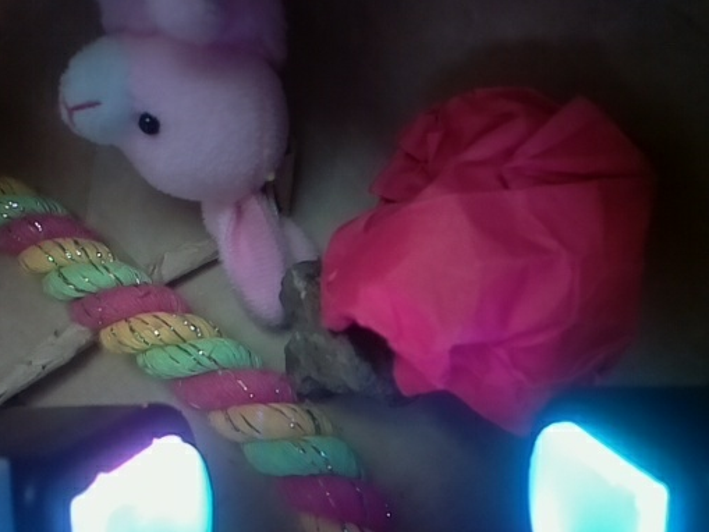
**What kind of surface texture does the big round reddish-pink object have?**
Crumpled and creased

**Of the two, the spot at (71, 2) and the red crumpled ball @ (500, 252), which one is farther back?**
The spot at (71, 2), I'd say.

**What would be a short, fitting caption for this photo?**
Plush toy, twisted rope and crumpled ball

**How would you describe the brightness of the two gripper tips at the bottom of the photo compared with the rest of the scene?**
Glaring and overexposed

